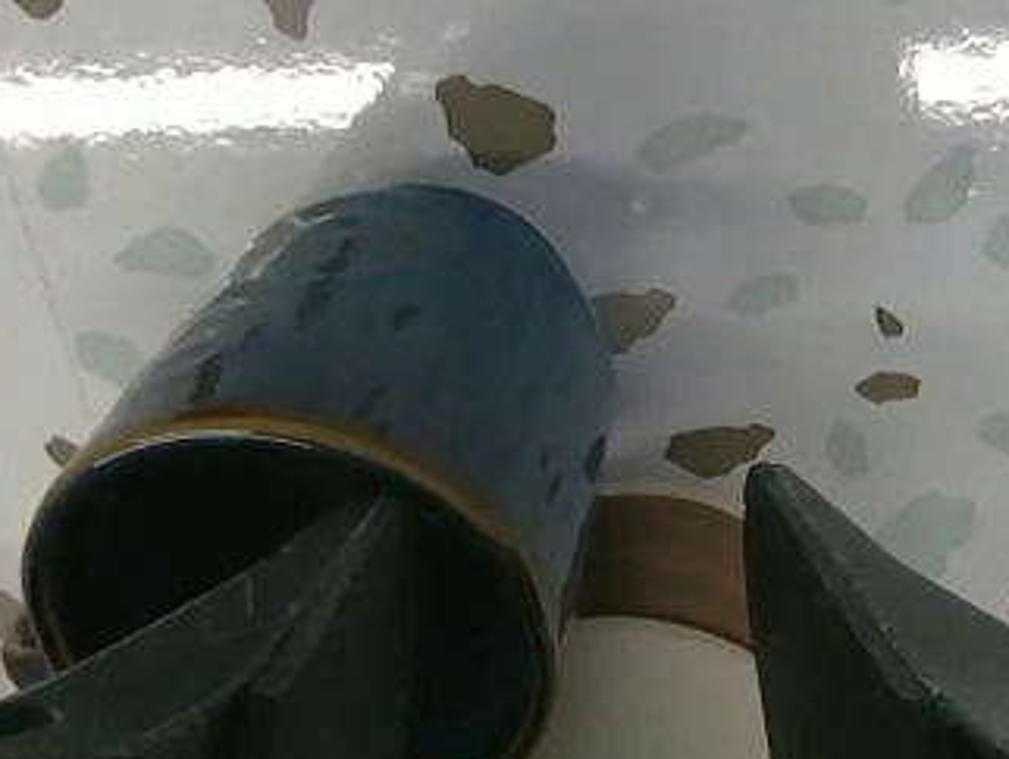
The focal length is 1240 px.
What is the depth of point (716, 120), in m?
0.188
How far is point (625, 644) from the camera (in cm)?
18.0
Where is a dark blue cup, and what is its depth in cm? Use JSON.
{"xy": [355, 406], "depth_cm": 13.3}
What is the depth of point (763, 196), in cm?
19.3
